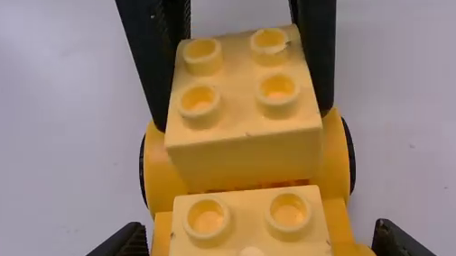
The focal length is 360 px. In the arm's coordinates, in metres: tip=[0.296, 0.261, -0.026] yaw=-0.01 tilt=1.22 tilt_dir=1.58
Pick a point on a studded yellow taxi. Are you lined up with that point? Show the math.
Studded yellow taxi: at (247, 162)
Going straight down, the gripper lands at: (258, 241)
Gap right in the image ~ -0.001 m
Gap up in the image ~ 0.005 m
Image right, in the arm's axes = (cos(yaw), sin(yaw)) = (cos(-0.01), sin(-0.01)) = (1.000, -0.010)
Image up, in the arm's axes = (-sin(yaw), cos(yaw)) = (0.010, 1.000)
Move = gap right * image right + gap up * image up = -0.001 * (1.000, -0.010) + 0.005 * (0.010, 1.000) = (-0.001, 0.005) m
New position = tip + move = (0.296, 0.261) + (-0.001, 0.005) = (0.295, 0.266) m
Distance to move = sqrt((-0.001)**2 + 0.005**2) = 0.005 m
Lined up (within 0.02 m)? 0.005 < 0.02, so yes
